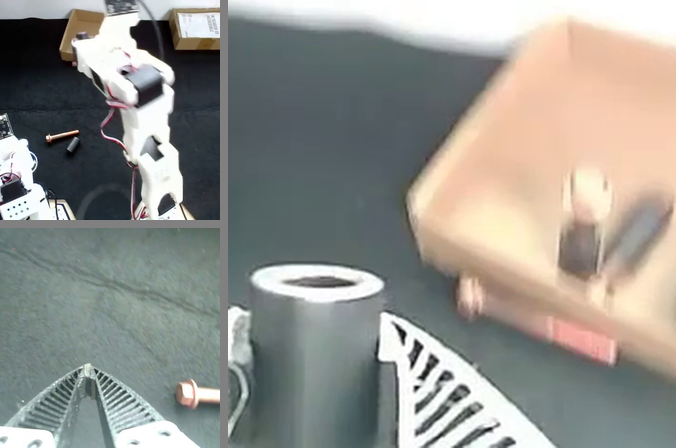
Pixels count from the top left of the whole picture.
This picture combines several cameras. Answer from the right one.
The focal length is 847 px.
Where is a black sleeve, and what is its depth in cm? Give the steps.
Position in the image: (313, 409)
Edges: (253, 401), (377, 404)
Apparent size = √((377 - 253)² + (404 - 401)²) = 124 px
Real size ≈ 1.9 cm
Depth = focal length × real size / apparent size = 847 × 1.9 / 124 = 13.0 cm
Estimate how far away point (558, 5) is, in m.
0.53
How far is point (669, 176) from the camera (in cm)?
47.3
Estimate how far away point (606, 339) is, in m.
0.39
